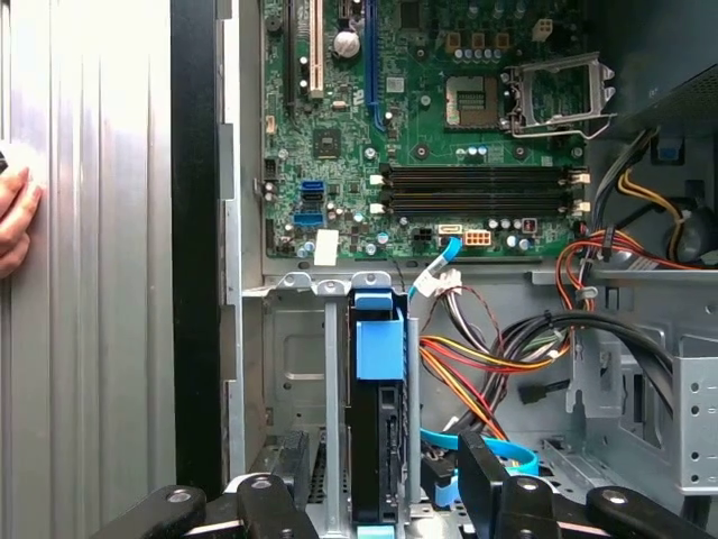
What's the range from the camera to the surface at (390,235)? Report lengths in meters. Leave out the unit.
0.334
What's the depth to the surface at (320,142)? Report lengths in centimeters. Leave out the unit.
33.4
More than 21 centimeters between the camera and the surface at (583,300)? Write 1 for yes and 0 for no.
1
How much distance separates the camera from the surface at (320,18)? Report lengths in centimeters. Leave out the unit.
32.4
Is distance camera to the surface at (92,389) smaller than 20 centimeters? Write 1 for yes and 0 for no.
0
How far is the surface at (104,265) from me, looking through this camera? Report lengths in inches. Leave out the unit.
14.0
